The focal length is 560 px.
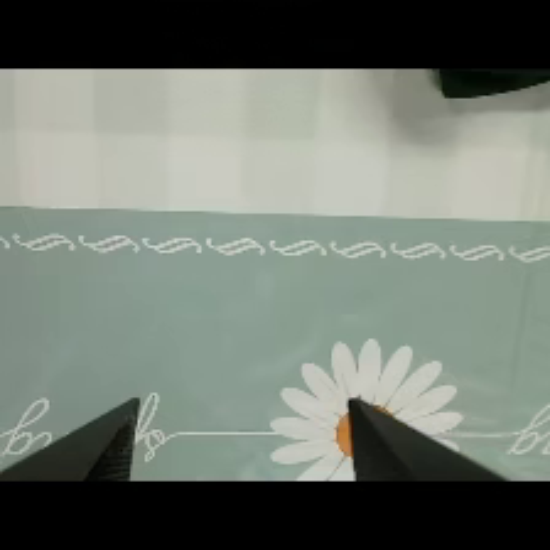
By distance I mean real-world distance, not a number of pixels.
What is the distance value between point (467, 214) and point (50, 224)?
23.9 cm

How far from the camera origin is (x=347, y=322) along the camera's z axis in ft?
1.118

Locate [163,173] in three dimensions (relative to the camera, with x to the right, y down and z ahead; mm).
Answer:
(-42, -73, 311)

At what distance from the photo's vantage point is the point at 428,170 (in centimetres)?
31.9

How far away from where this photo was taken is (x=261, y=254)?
327 mm

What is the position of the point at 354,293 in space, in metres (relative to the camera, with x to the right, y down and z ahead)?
(0.069, -0.007, 0.336)

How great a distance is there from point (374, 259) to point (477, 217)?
6.4 centimetres

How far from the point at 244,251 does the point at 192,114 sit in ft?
0.264

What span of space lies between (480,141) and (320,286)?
120 mm

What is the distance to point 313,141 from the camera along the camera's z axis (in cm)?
31.2

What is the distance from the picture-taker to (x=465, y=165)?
0.320 meters

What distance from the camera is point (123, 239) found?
320mm

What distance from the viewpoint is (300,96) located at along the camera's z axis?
0.305 meters

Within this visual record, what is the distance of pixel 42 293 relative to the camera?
325 mm

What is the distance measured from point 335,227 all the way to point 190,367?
120 mm

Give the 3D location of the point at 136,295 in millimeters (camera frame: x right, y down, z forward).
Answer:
(-60, -6, 329)

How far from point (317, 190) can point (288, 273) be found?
1.99 inches

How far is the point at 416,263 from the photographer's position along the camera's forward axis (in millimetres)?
334
